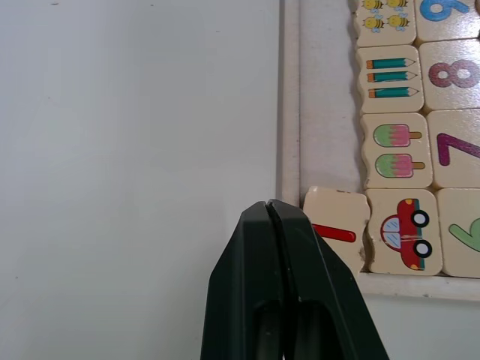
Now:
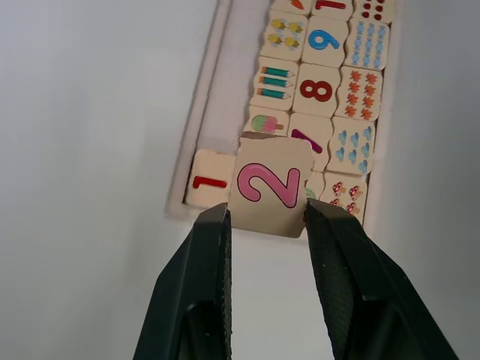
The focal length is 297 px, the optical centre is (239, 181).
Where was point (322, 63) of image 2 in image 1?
[451, 36]
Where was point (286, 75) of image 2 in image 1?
[403, 64]
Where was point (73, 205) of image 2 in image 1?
[146, 298]
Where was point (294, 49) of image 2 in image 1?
[404, 29]
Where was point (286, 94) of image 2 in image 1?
[411, 89]
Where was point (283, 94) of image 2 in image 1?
[406, 89]
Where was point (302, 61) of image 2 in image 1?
[421, 41]
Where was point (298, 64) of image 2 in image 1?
[416, 46]
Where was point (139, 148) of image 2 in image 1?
[221, 203]
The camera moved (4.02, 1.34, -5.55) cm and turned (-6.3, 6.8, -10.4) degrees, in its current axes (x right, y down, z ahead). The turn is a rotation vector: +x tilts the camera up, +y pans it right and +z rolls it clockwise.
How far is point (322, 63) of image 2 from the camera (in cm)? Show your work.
In image 1: (451, 36)
Lens distortion: too large to triangulate
Depth ≈ 19.8 cm
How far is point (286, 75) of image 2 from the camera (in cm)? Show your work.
In image 1: (403, 64)
Lens distortion: small
Corrected for the turn = (403, 64) rotated by (6.3, -6.8, 10.4) degrees = (386, 62)
Shift in x = 386 - 286 = 100 px
Pixels from centre = 386 - 239 = 147 px
Depth = (focal length · move right - pixels from centre · move ahead) / shift = (297 · 4.02 - 147 · (-5.55)) / 100 = (1193.94 - (-815.85)) / 100 = 2009.79 / 100 = 20.1 cm
